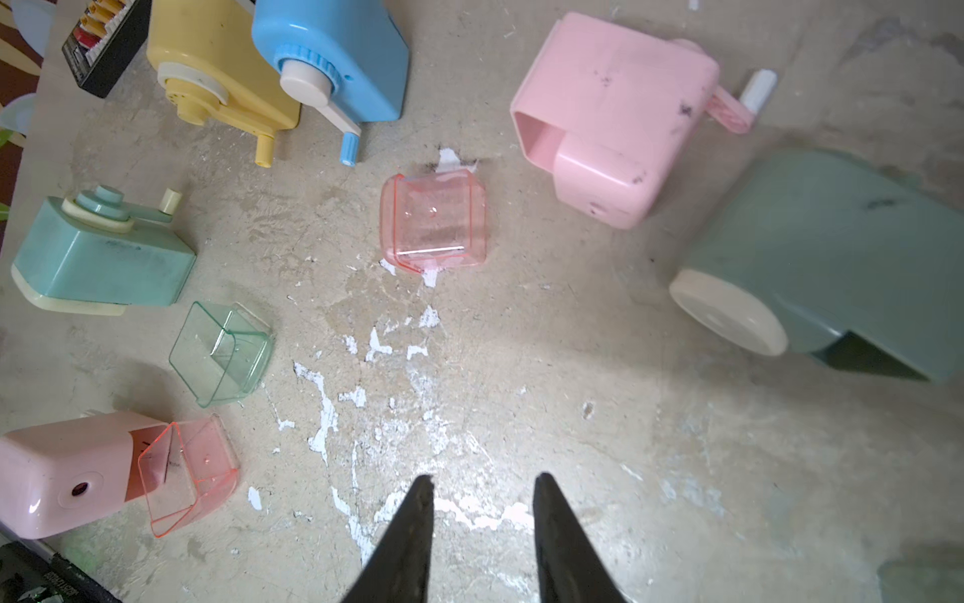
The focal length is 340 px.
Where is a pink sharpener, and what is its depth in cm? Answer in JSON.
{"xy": [610, 114], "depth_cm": 14.7}
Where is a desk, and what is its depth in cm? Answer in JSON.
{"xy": [625, 470], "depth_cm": 18.4}
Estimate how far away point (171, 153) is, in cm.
32.1
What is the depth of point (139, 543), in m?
0.293
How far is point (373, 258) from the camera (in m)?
0.243
